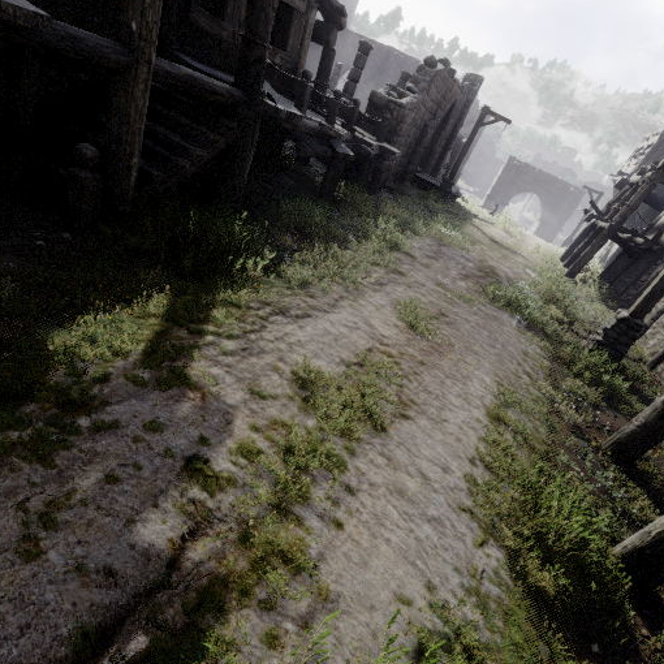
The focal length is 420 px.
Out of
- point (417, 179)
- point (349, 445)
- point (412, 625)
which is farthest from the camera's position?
point (417, 179)

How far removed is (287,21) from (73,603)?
486 inches

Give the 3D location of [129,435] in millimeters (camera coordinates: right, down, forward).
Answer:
(-1522, 784, 3184)

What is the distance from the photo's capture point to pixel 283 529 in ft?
9.93

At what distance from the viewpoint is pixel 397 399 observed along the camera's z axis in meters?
4.87

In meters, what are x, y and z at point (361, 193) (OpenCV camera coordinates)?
(1.00, -4.62, 13.98)

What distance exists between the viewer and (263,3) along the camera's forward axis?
6.59m

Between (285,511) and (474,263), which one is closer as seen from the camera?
(285,511)

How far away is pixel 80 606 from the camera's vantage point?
2.26 metres

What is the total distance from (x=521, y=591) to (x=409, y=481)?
51.4 inches

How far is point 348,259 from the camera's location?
27.9ft

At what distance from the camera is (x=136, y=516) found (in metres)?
2.74

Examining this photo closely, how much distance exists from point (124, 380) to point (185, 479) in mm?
1083

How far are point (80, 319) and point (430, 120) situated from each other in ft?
64.0

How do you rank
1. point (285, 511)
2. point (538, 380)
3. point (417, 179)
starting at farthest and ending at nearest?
1. point (417, 179)
2. point (538, 380)
3. point (285, 511)

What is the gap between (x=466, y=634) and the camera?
2.78 metres

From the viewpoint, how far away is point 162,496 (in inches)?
114

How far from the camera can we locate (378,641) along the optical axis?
257 centimetres

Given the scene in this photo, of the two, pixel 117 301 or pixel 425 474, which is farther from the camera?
pixel 117 301

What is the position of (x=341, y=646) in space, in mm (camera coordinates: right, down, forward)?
(62, 1908, 2488)

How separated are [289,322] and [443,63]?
56.6ft

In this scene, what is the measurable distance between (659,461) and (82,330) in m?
8.29

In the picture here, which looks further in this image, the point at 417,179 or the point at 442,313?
the point at 417,179
